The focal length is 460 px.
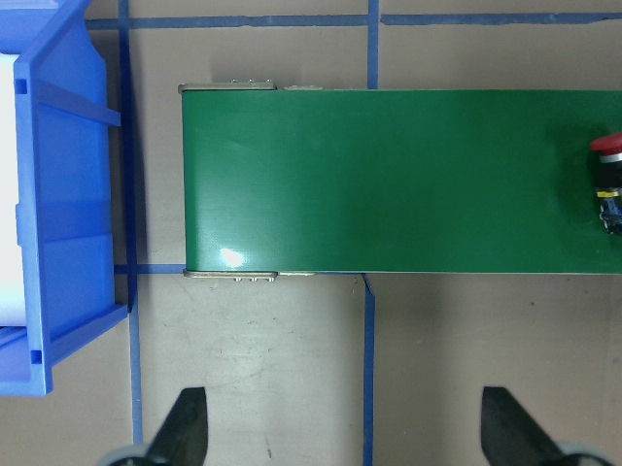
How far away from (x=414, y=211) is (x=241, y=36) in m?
0.239

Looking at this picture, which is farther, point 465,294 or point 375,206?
point 465,294

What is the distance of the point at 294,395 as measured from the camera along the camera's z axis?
1.562ft

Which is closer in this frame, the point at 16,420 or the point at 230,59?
the point at 230,59

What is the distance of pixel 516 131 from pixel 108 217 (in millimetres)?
388

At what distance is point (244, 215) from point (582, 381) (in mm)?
383

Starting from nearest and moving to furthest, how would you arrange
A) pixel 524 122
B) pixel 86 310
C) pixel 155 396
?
1. pixel 524 122
2. pixel 86 310
3. pixel 155 396

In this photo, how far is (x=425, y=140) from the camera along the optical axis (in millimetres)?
382

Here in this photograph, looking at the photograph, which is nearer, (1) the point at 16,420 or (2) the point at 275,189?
(2) the point at 275,189

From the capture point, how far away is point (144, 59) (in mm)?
445

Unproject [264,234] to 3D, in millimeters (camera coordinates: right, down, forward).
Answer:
(-47, 1, 392)

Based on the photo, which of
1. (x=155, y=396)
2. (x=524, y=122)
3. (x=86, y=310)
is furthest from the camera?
(x=155, y=396)

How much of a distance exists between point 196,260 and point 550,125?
32.1cm

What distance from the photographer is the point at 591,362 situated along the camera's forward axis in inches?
18.28

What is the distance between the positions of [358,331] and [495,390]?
0.324 m

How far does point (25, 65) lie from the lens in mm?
313

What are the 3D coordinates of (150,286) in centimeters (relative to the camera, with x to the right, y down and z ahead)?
(-17.4, 5.6, 46.9)

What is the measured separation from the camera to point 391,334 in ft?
1.530

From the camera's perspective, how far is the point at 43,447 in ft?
1.615

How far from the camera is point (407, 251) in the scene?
0.391m

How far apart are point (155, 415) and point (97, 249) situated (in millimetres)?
189

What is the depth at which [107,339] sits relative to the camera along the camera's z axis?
0.477 m

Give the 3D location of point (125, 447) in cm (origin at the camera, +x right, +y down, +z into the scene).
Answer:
(-20.8, 23.2, 48.8)
